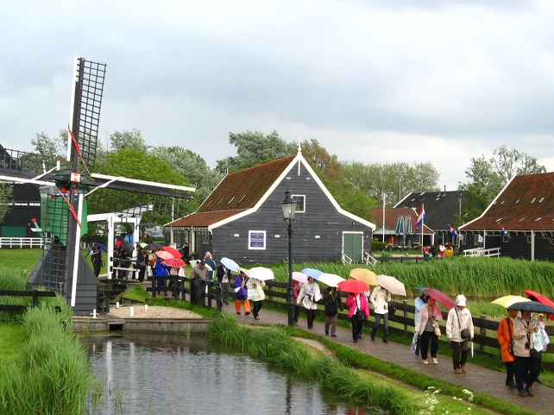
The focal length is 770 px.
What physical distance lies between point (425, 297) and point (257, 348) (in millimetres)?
4987

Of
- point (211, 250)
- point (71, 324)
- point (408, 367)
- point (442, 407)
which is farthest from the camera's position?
point (211, 250)

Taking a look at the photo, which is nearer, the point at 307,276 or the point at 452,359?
the point at 452,359

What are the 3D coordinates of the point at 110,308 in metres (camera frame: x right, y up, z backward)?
(-5.61, -3.41, -25.79)

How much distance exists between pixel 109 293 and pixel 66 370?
19734mm

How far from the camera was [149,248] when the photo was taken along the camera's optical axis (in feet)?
121

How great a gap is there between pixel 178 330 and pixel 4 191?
87.1 ft

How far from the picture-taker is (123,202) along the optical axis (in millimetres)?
31801

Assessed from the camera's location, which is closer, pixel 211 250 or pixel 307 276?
pixel 307 276

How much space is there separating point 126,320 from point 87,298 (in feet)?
5.58

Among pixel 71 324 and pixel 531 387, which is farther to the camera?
pixel 71 324

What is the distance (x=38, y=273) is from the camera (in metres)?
24.4

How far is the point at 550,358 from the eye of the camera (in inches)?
685

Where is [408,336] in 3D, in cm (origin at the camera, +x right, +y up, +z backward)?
(333, -326, -1953)

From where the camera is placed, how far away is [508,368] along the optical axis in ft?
45.9

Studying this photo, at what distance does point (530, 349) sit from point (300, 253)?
28176mm

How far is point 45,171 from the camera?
26.8m

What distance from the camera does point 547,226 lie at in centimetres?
4582

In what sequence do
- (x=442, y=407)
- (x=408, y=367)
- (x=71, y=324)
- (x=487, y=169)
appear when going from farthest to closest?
(x=487, y=169)
(x=71, y=324)
(x=408, y=367)
(x=442, y=407)

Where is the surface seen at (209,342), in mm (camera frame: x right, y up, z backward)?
(-1873, -3723, -21185)

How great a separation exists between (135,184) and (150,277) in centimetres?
412

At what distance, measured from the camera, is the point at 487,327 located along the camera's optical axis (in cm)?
1641

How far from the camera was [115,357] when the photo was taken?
1797 centimetres
